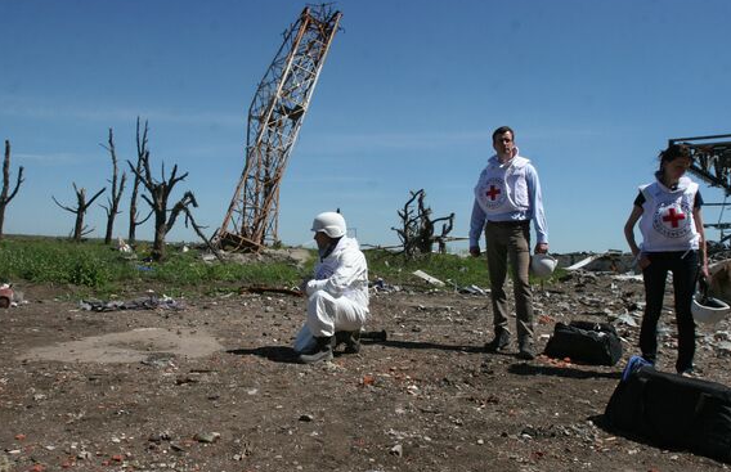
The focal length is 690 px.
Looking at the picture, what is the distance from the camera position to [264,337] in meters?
6.81

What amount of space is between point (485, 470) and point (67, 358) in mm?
3759

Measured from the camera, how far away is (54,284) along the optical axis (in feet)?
34.8

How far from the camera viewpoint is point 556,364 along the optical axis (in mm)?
5643

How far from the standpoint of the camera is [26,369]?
5.23 metres

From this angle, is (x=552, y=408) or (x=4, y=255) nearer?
(x=552, y=408)

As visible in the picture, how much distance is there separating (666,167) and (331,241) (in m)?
2.61

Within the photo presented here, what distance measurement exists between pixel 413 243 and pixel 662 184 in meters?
13.9

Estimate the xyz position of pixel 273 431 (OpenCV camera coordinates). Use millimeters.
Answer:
(-519, 1103, 3876)

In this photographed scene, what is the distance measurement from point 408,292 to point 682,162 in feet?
23.6

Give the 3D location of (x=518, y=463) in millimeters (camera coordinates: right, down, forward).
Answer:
(789, 1179, 3570)

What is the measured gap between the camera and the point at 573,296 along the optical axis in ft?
39.7

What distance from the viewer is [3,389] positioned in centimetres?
464

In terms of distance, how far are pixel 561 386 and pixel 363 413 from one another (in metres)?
1.62

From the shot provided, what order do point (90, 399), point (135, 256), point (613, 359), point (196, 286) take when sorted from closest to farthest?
point (90, 399) → point (613, 359) → point (196, 286) → point (135, 256)

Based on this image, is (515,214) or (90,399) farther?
(515,214)

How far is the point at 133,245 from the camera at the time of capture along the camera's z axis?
24.1 meters

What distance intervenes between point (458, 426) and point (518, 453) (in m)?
0.49

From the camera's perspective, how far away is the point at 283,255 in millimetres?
21403

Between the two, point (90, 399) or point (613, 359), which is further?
point (613, 359)

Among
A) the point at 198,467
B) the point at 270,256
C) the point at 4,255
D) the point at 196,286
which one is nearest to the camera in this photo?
the point at 198,467

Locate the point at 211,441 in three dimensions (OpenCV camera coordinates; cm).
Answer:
(-82, 110, 368)

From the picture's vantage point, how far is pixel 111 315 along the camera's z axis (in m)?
7.94
